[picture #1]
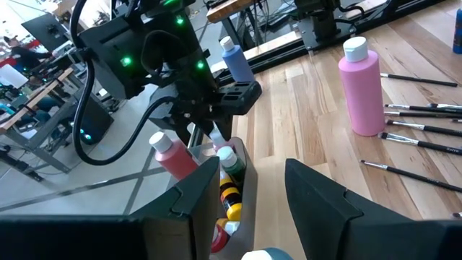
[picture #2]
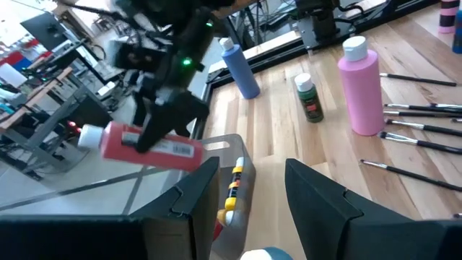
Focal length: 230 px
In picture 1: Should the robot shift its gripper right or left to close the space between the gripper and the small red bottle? left
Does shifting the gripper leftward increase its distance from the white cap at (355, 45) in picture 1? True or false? true
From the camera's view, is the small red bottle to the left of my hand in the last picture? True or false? true
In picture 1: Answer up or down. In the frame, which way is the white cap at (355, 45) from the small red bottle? up
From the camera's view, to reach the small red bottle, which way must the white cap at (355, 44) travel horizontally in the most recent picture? left
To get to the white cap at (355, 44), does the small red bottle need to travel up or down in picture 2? up
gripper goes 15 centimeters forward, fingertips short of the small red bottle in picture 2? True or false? true
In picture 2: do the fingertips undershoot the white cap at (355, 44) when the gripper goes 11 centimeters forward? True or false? true
